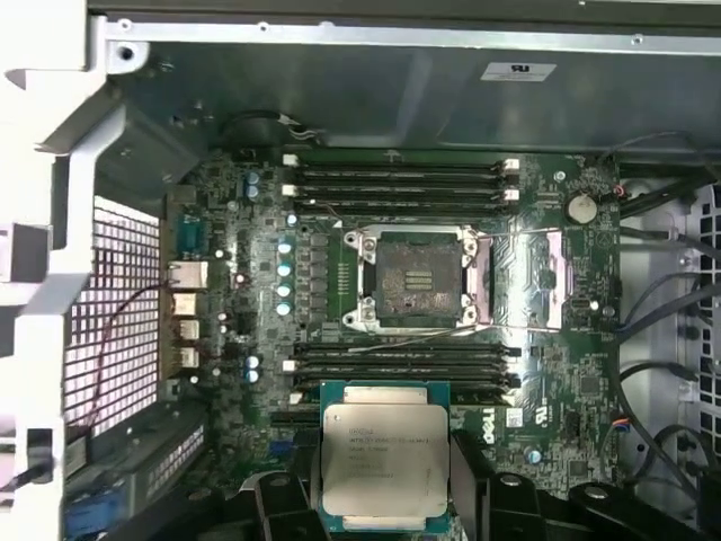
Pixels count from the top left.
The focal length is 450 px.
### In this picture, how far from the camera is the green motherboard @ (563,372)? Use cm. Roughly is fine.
About 31 cm.

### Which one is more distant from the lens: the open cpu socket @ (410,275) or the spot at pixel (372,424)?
The open cpu socket @ (410,275).

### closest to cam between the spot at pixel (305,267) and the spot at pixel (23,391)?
The spot at pixel (23,391).

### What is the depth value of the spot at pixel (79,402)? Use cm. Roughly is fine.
About 18 cm.

